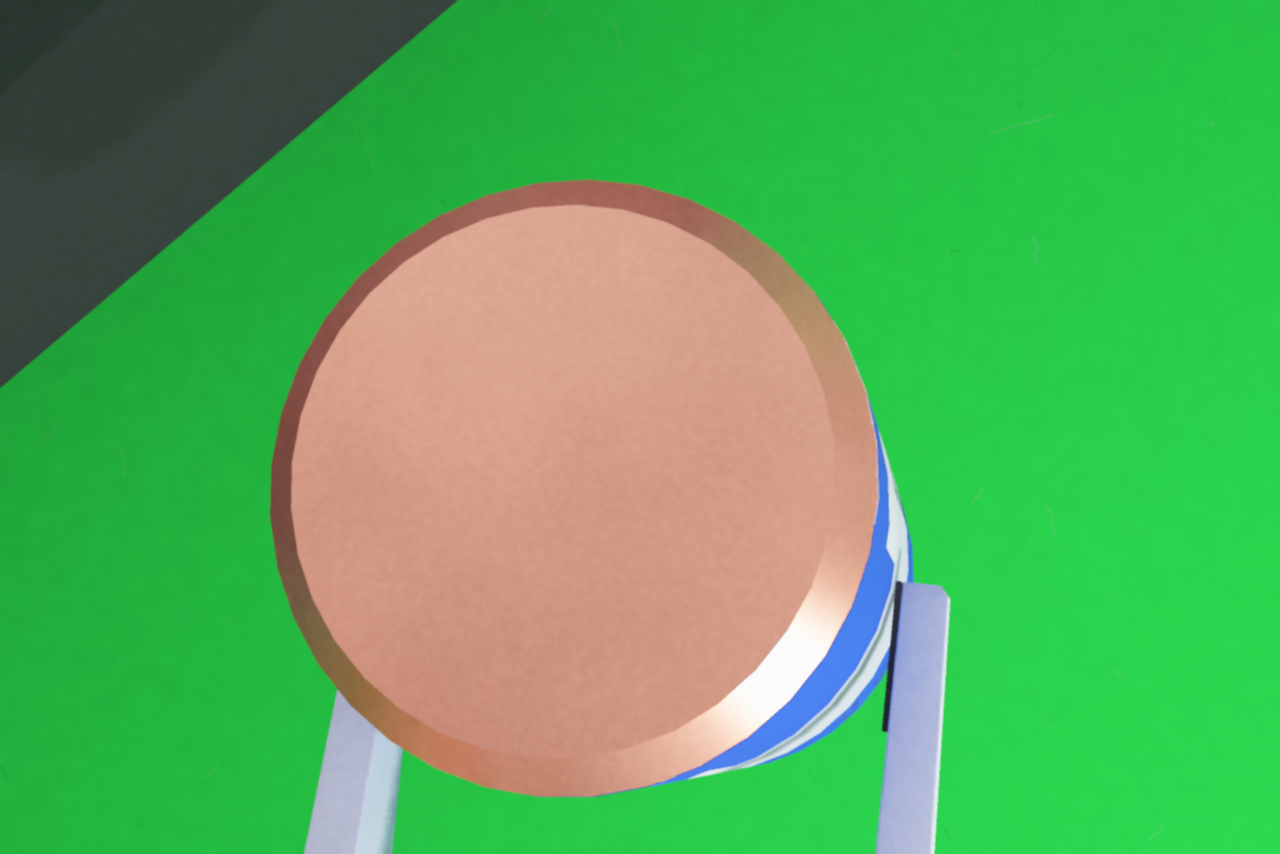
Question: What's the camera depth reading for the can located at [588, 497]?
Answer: about 0.182 m

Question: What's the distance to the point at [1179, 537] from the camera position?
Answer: about 0.476 m

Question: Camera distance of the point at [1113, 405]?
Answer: about 0.479 m

